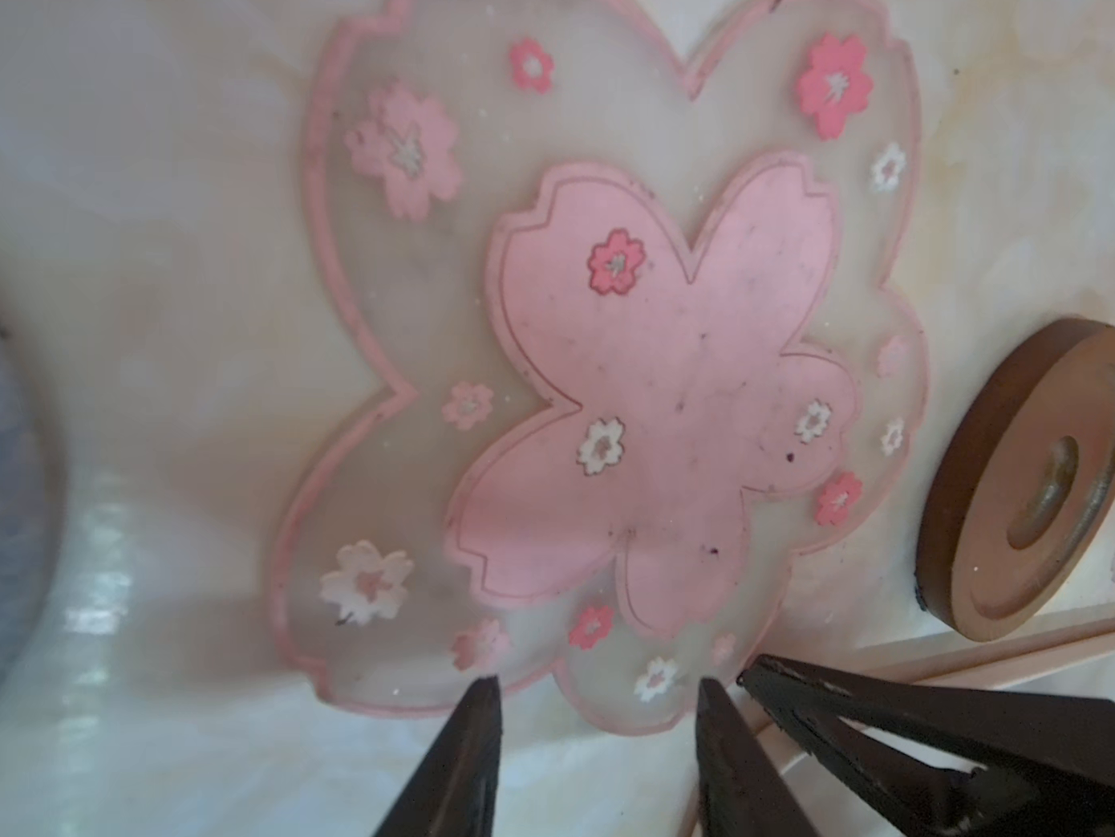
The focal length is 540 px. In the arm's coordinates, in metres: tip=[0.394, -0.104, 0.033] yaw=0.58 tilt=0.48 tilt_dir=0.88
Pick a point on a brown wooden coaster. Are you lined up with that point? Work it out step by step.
Brown wooden coaster: at (1030, 483)
Where the gripper would land: (548, 626)
Gap right in the picture: about 0.170 m
Gap up in the picture: about -0.006 m, ignoring height (the point only appears above the landing spot because of the viewpoint)
Picture right, in the arm's axes = (cos(yaw), sin(yaw)) = (cos(0.58), sin(0.58)) = (0.836, 0.548)
Picture up, in the arm's axes = (-sin(yaw), cos(yaw)) = (-0.548, 0.836)
Move = gap right * picture right + gap up * picture up = 0.170 * (0.836, 0.548) + (-0.006) * (-0.548, 0.836) = (0.145, 0.088) m
Goal = tip + move = (0.394, -0.104) + (0.145, 0.088) = (0.539, -0.016) m
Length of the move = sqrt(0.145^2 + 0.088^2) = 0.170 m
Lined up (within 0.02 m)? 0.170 >= 0.02, so no
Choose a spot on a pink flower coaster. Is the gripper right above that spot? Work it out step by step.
Pink flower coaster: at (638, 390)
Where the gripper would land: (548, 626)
Gap right in the picture: about 0.020 m
Gap up in the picture: about 0.045 m
Picture right, in the arm's axes = (cos(yaw), sin(yaw)) = (cos(0.58), sin(0.58)) = (0.836, 0.548)
Picture up, in the arm's axes = (-sin(yaw), cos(yaw)) = (-0.548, 0.836)
Move = gap right * picture right + gap up * picture up = 0.020 * (0.836, 0.548) + 0.045 * (-0.548, 0.836) = (-0.008, 0.049) m
Goal = tip + move = (0.394, -0.104) + (-0.008, 0.049) = (0.386, -0.055) m
Length of the move = sqrt((-0.008)^2 + 0.049^2) = 0.050 m
Lined up (within 0.02 m)? 0.050 >= 0.02, so no
